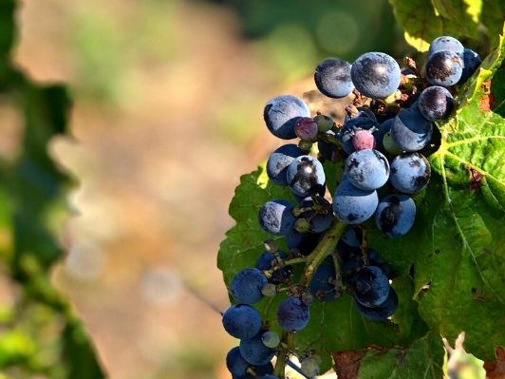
- open gripper how much for the single grape seen at [376, 75]? (in millimetres) A rough figure will do.
- 13 mm
